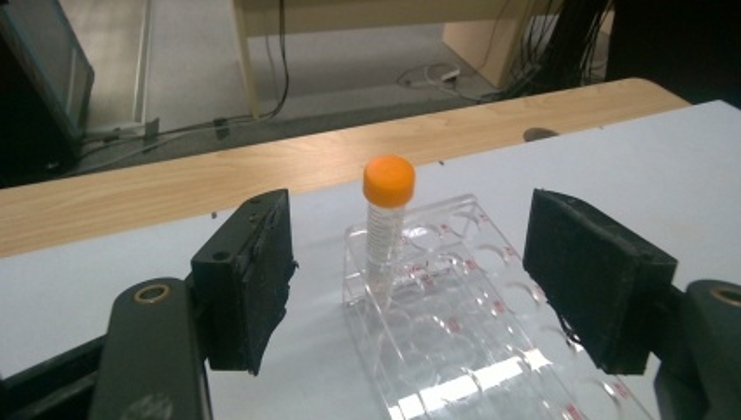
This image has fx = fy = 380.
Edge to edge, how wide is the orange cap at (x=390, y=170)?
Probably around 0.019 metres.

